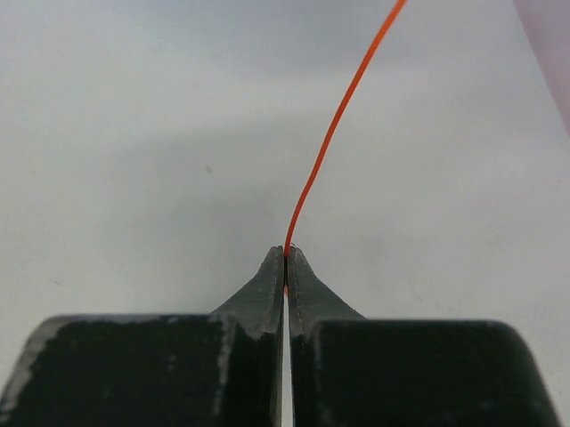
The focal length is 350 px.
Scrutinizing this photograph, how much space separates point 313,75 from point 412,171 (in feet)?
0.429

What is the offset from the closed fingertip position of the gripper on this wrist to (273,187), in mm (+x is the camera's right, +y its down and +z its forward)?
(-11, -40, 133)

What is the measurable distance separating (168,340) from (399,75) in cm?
38.1

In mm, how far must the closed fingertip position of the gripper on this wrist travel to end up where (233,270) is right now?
118

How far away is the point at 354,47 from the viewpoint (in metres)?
0.343

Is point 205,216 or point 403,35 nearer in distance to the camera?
point 205,216

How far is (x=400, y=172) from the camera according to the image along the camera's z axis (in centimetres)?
33.1

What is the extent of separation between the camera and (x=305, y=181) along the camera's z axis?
0.964 feet

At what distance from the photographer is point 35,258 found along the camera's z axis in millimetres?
217

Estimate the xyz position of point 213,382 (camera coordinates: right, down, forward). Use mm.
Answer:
(-7, 15, 32)

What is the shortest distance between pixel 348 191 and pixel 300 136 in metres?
0.064

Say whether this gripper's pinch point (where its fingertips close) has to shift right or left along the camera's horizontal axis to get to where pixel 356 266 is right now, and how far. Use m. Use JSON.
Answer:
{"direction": "right", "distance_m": 0.058}

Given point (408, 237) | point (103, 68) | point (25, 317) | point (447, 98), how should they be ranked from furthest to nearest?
point (447, 98), point (408, 237), point (103, 68), point (25, 317)

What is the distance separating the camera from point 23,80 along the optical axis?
0.769ft

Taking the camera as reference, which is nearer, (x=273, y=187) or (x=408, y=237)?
(x=273, y=187)

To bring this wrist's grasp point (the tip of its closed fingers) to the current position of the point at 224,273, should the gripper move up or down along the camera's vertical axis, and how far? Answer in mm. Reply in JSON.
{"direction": "down", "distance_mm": 25}

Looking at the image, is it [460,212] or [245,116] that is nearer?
[245,116]

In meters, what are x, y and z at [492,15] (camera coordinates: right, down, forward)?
(0.257, -0.253, 0.434)

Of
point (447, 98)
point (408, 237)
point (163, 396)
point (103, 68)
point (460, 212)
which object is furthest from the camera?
point (447, 98)

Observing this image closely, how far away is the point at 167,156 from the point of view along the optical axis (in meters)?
0.258

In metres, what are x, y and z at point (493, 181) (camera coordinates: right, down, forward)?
(0.221, -0.038, 0.373)

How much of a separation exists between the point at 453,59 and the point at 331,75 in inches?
6.58

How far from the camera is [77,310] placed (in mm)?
219

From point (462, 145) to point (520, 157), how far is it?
87mm

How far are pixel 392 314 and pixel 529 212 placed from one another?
0.217m

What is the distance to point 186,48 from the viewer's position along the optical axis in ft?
0.920

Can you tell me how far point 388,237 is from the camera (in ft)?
1.022
